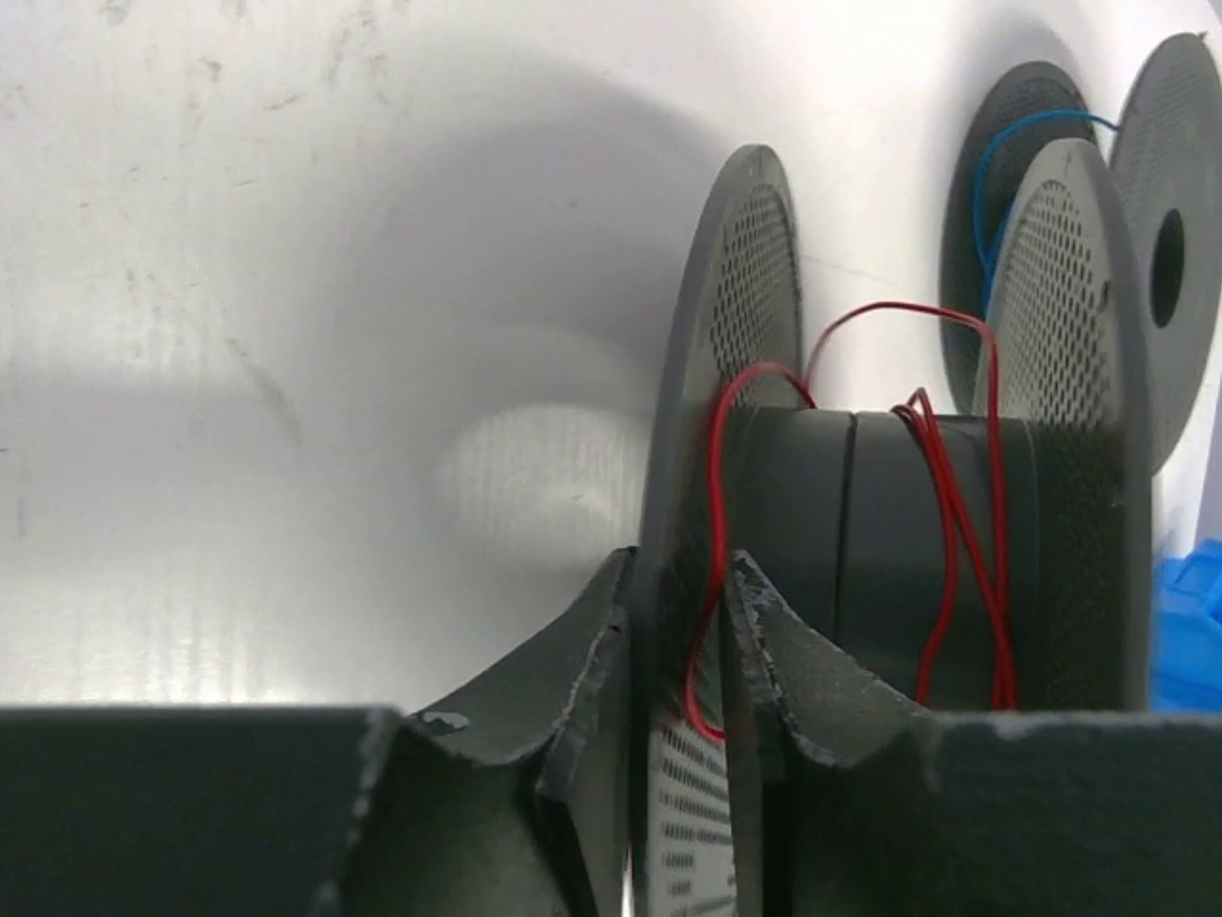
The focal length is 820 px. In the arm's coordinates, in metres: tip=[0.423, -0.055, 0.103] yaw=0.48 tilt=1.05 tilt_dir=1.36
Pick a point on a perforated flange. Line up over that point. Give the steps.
Perforated flange: at (1171, 151)
Going straight down, the gripper lands at: (447, 515)
Offset right in the picture ≈ 0.308 m
Offset up in the picture ≈ 0.129 m
Picture right, in the arm's axes = (cos(yaw), sin(yaw)) = (cos(0.48), sin(0.48)) = (0.887, 0.462)
Picture up, in the arm's axes = (-sin(yaw), cos(yaw)) = (-0.462, 0.887)
Move = offset right × picture right + offset up × picture up = 0.308 × (0.887, 0.462) + 0.129 × (-0.462, 0.887) = (0.214, 0.257) m
Target = tip + move = (0.423, -0.055) + (0.214, 0.257) = (0.637, 0.202) m
Length of the move = √(0.214² + 0.257²) = 0.334 m
Lined up already (within 0.02 m)? 0.334 ≥ 0.02, so no
